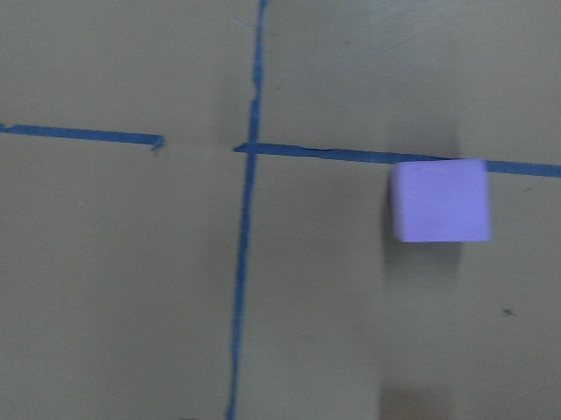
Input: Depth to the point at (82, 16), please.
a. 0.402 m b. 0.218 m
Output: a
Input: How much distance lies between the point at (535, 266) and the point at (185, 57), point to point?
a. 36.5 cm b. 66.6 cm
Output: a
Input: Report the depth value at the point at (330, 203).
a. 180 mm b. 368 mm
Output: b
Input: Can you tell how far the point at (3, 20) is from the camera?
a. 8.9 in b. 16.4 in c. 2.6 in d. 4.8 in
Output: b
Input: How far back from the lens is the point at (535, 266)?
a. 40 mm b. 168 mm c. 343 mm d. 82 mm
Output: c
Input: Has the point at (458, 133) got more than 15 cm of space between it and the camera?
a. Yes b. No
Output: a
